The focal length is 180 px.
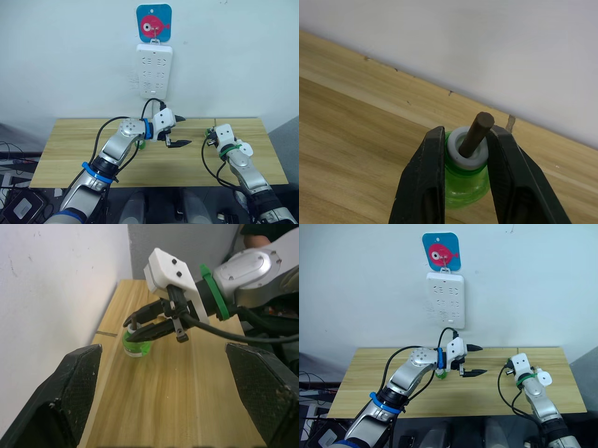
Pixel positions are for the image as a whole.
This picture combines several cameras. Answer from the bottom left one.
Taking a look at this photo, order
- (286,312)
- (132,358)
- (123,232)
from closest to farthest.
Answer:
(132,358)
(123,232)
(286,312)

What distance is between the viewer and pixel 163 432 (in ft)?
0.742

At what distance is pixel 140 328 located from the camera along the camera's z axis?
0.887 feet

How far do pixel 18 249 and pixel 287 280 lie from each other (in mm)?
292

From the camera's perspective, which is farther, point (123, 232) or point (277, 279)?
point (123, 232)

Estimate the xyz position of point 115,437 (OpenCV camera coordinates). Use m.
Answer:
(-0.042, 0.126, 0.226)

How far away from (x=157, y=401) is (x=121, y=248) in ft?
1.550

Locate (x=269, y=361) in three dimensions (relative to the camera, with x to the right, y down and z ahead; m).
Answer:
(0.048, 0.010, 0.072)

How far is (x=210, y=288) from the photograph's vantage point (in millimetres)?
220

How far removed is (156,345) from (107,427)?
0.503ft

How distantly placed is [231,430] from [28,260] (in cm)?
31.2

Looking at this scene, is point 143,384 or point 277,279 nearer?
point 277,279

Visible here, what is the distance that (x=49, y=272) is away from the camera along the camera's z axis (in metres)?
0.239

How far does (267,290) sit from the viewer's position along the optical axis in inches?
8.06

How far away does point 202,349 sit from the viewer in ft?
1.041

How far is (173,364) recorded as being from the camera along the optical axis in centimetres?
29.8

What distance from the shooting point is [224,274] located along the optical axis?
8.49 inches
